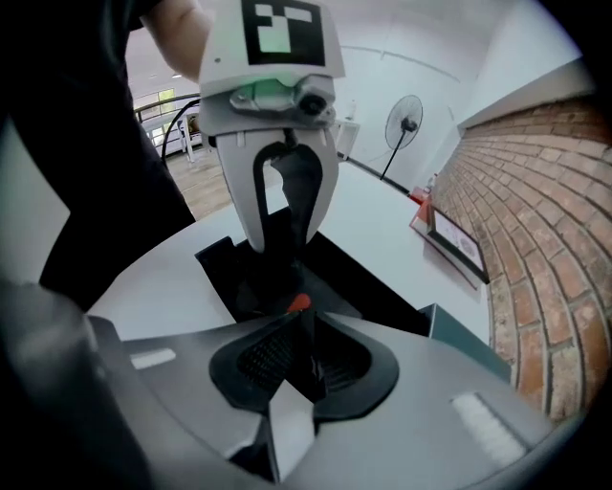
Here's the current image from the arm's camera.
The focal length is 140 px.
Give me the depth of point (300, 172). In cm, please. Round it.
13

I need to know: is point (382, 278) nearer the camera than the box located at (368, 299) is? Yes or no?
No.

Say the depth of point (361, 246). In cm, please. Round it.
25

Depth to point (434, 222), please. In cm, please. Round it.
26

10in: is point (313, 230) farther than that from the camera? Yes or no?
No.

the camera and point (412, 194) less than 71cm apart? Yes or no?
No.

